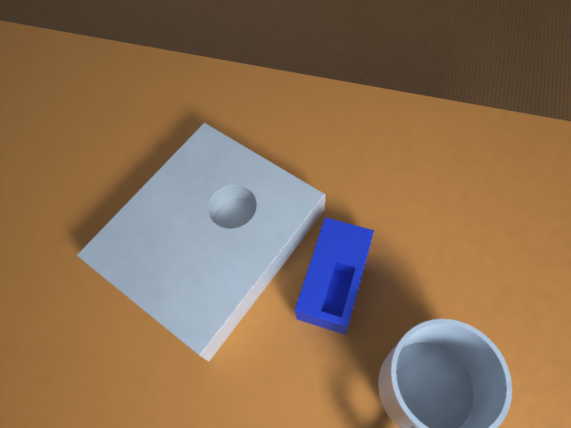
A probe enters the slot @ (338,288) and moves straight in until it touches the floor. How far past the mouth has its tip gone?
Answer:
0.7 inches.
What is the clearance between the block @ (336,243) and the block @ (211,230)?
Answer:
0.5 inches.
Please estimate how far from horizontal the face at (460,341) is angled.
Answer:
90°.
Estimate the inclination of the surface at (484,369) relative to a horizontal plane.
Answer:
90°.
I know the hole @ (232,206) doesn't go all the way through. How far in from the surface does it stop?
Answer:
1.1 inches.
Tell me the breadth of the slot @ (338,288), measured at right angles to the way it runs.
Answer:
0.7 inches.
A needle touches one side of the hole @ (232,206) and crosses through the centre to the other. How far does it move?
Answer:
1.8 inches.
